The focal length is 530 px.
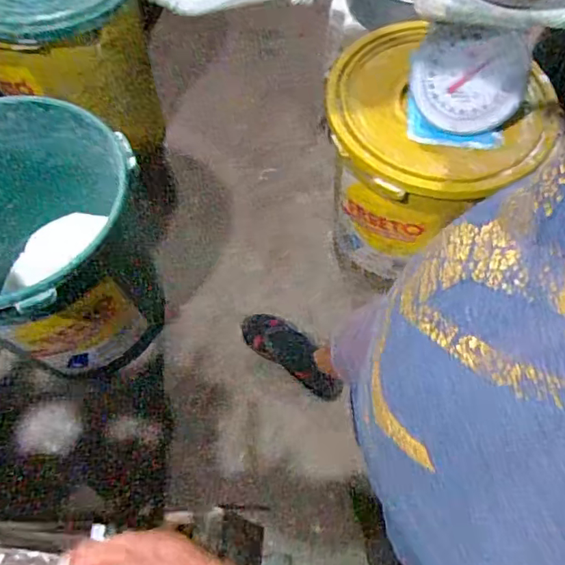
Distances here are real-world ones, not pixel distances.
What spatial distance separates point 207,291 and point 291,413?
384 mm

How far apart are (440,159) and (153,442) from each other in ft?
3.010

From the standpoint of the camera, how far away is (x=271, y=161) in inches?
66.23

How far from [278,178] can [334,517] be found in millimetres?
956

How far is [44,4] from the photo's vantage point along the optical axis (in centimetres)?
115.8

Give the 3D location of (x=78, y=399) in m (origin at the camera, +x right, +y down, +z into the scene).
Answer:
(-0.482, 0.273, 1.318)

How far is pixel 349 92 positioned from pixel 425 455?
0.899 meters

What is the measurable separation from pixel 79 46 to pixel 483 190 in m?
0.967

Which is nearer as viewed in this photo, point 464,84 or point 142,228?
point 464,84

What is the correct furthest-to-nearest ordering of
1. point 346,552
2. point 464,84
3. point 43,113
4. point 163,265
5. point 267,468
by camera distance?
1. point 163,265
2. point 267,468
3. point 346,552
4. point 43,113
5. point 464,84

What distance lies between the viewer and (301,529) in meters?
1.214

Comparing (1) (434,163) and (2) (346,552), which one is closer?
(1) (434,163)

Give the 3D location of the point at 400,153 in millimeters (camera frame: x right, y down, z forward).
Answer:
(222, -243, 980)

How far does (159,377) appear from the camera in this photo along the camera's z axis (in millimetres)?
1367

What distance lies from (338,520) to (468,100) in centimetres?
92.0

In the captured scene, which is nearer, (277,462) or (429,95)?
(429,95)

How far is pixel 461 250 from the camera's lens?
1.053 ft

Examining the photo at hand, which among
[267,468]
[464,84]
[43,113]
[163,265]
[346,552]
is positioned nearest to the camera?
[464,84]

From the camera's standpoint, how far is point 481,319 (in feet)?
0.945

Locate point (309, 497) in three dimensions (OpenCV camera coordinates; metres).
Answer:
(0.064, 0.485, 1.252)

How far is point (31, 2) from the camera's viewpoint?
3.803 feet

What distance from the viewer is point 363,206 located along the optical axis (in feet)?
3.646

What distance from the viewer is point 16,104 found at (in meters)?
1.024
